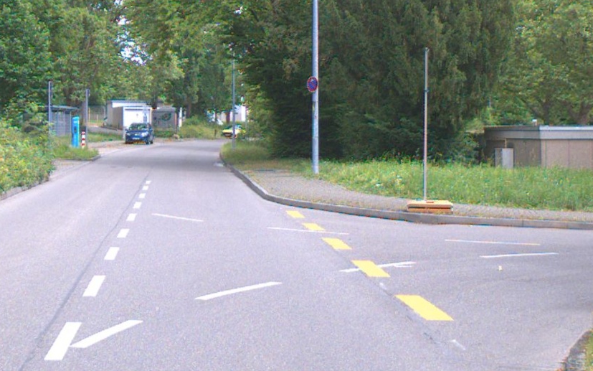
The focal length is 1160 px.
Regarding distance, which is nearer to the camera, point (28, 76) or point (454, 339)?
point (454, 339)

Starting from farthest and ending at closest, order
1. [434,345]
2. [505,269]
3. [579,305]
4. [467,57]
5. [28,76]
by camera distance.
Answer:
[28,76]
[467,57]
[505,269]
[579,305]
[434,345]

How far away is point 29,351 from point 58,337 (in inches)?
17.5

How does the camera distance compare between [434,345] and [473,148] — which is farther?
[473,148]

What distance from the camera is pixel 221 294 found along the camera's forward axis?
35.9ft

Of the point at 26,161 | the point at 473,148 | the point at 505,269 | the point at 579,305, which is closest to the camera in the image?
the point at 579,305

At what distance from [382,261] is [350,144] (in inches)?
1210

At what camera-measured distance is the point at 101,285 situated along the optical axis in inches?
445

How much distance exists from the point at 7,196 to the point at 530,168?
497 inches

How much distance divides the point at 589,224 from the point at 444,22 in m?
14.6

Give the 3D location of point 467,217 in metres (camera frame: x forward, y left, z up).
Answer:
(21.90, -3.16, -0.55)

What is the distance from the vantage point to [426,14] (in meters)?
34.3

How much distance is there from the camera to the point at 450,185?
25.3 m

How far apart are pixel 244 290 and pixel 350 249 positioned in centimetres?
483

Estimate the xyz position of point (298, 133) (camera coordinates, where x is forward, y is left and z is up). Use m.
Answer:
(48.36, -0.09, 2.07)

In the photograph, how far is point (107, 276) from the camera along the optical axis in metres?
11.9

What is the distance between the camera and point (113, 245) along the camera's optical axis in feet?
50.4

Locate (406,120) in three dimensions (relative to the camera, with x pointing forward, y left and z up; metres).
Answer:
(35.30, -3.30, 1.87)

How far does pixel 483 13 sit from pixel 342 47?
15.0 ft

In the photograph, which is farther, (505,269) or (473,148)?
(473,148)

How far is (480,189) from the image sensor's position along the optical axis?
82.1 feet

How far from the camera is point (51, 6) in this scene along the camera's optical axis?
67.1m

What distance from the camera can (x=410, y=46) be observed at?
35194 millimetres
